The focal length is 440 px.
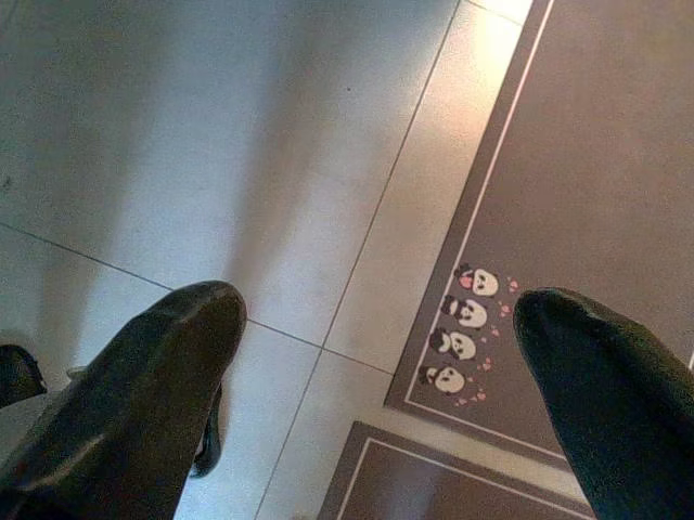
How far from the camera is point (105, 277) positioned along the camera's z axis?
2.012 feet

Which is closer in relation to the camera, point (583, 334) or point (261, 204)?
point (583, 334)

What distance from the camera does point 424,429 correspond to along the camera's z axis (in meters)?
0.62

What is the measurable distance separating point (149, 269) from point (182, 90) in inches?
10.16

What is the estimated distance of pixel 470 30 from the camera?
649mm

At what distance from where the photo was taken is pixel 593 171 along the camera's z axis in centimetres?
65.1

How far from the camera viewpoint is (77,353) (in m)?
0.61

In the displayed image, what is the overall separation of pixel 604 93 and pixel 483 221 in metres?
0.27

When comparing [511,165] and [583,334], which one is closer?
[583,334]

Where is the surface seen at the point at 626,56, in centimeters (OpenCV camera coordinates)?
(42.0, -30.2, 65.8)

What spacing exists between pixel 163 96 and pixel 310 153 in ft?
0.73

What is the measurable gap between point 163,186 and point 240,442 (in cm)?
37.7

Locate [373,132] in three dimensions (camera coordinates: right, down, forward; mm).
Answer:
(37, -179, 634)

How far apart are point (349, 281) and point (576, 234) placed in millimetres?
342

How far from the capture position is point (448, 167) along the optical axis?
0.64 meters

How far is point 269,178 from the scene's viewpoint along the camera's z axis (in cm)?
62.5

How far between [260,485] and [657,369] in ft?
2.16

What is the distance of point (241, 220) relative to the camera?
62.2 centimetres

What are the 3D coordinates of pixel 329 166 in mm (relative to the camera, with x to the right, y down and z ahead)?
(-27, -129, 629)

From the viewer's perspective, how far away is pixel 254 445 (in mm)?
620
